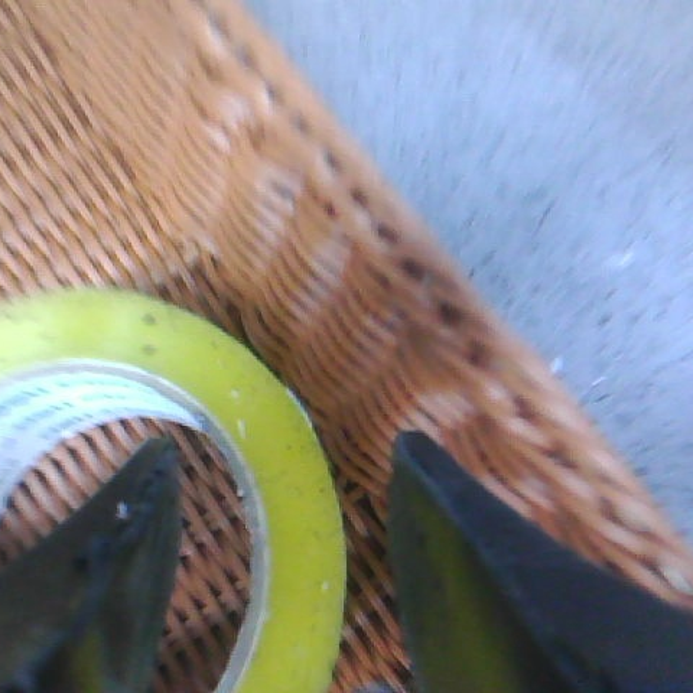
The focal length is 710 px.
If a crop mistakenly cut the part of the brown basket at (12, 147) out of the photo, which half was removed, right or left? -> left
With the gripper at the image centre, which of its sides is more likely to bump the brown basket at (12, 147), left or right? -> left
